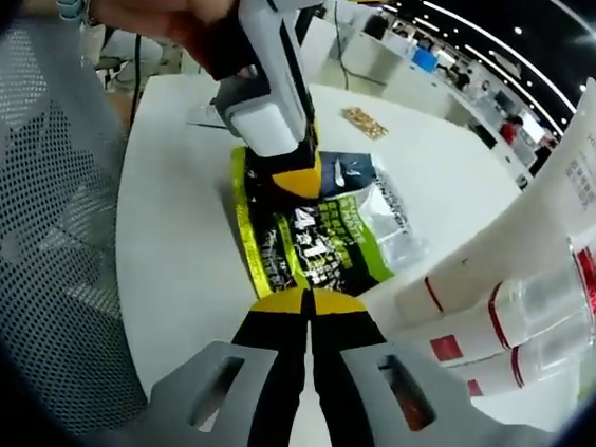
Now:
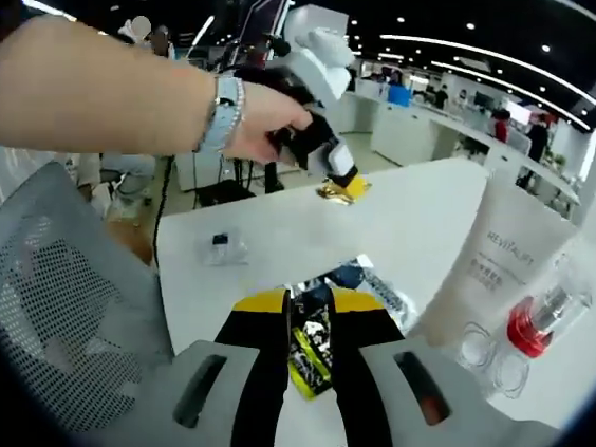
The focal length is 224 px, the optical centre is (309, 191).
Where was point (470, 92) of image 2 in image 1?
[493, 88]
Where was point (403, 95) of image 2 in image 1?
[428, 61]
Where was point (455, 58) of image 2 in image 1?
[490, 52]
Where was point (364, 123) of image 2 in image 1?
[381, 73]
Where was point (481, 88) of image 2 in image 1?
[505, 89]
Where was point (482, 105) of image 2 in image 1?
[501, 104]
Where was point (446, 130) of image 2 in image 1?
[460, 109]
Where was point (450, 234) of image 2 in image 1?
[463, 188]
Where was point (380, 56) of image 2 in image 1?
[416, 20]
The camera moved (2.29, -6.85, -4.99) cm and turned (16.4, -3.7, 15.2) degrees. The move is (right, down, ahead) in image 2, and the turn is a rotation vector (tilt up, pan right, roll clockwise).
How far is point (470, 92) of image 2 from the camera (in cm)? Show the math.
Same point in image 1: (493, 88)
Lens distortion: too large to triangulate
Estimated depth ≈ 372.1 cm
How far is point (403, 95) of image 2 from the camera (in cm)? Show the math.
Same point in image 1: (428, 61)
Lens distortion: too large to triangulate
Estimated depth ≈ 258.9 cm
